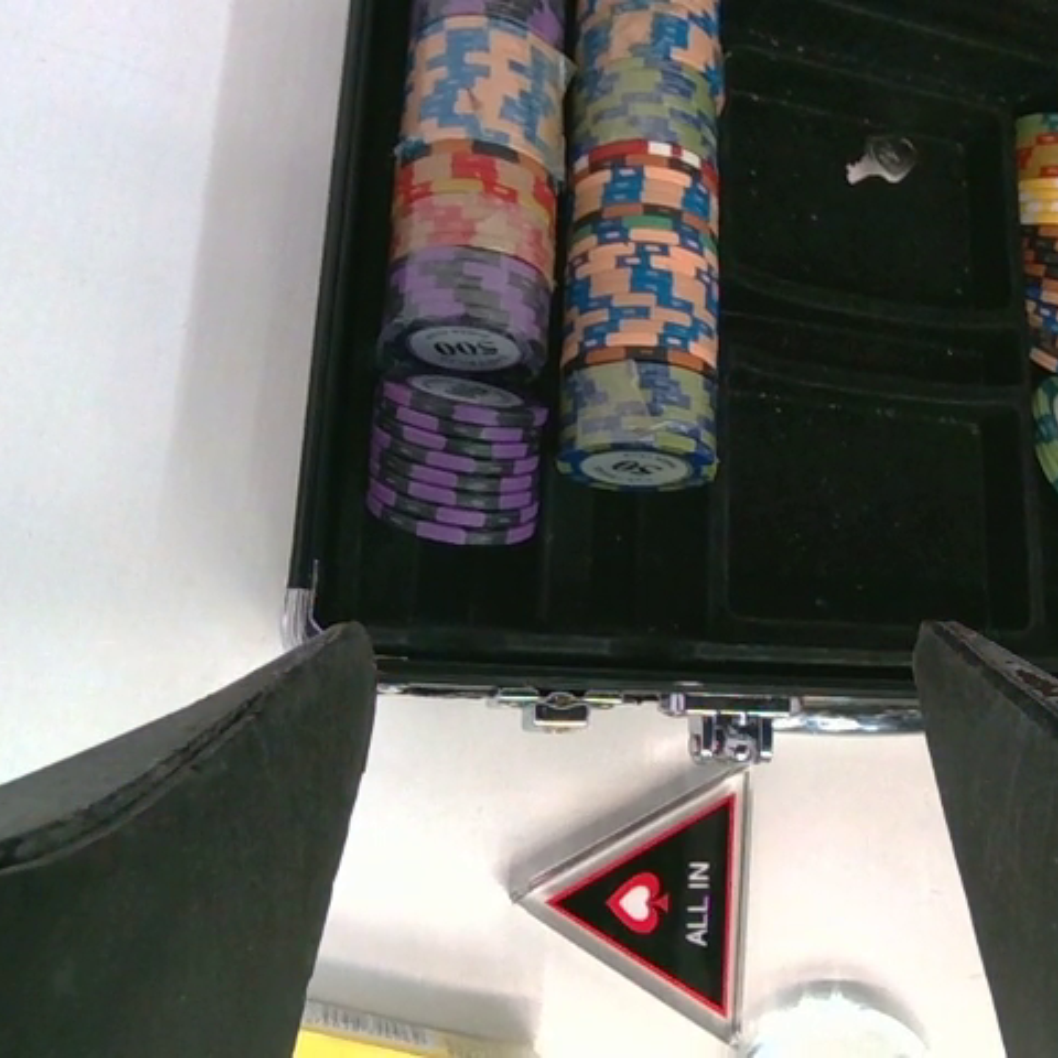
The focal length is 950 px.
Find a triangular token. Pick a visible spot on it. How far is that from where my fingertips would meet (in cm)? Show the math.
Where the fingertips would meet: pixel (645, 646), depth ≈ 14.9 cm
Triangular token: pixel (640, 898), depth ≈ 24.1 cm
Forward = object depth - fingertip depth = 24.1 - 14.9 = 9.2 cm
Right of the fingertips ≈ -0.2 cm
Down from the fingertips ≈ 7.5 cm
Straight-line distance = √(forward² + right² + down²) = √(9.2² + (-0.2)² + 7.5²) = 11.9 cm
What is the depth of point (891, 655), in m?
0.23
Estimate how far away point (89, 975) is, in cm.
7.4
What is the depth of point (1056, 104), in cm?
30.1
